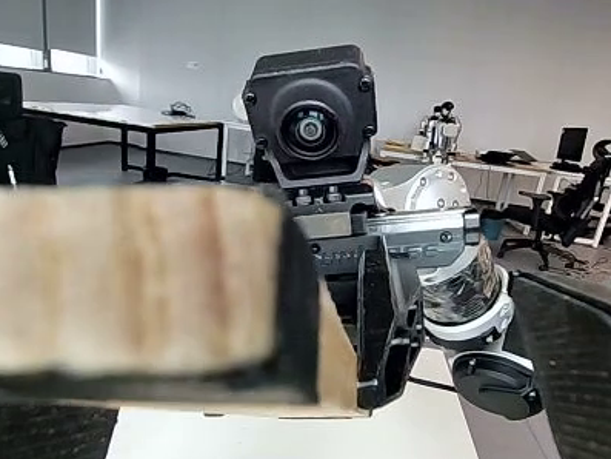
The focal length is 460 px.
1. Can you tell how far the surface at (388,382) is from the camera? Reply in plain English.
The camera is separated from the surface at (388,382) by 5.3 inches.
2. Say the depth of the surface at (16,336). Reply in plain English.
In this image, the depth of the surface at (16,336) is roughly 1.8 inches.
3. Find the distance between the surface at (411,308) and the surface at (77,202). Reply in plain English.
Measured point to point, the surface at (411,308) and the surface at (77,202) are 4.7 inches apart.
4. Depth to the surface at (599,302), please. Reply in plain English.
The range from the camera to the surface at (599,302) is 2.7 inches.
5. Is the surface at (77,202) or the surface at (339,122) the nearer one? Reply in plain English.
The surface at (77,202) and the surface at (339,122) differ in depth, and the closer of them is the surface at (77,202).
